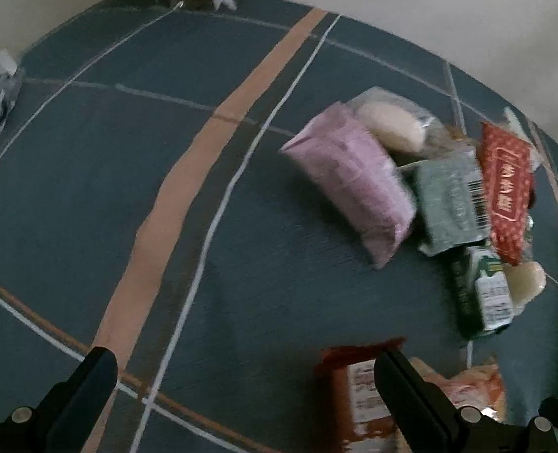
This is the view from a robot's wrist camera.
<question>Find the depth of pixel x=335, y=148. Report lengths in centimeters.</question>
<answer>16.9 centimeters</answer>
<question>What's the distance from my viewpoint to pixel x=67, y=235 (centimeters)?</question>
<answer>16.4 centimeters</answer>
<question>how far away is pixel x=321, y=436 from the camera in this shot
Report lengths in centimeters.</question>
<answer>13.0 centimeters</answer>
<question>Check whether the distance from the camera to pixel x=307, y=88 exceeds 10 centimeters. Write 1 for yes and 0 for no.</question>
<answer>1</answer>
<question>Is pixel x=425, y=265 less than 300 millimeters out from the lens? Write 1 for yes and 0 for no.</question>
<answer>1</answer>
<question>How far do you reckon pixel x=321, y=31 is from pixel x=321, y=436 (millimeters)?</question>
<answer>473 millimeters</answer>
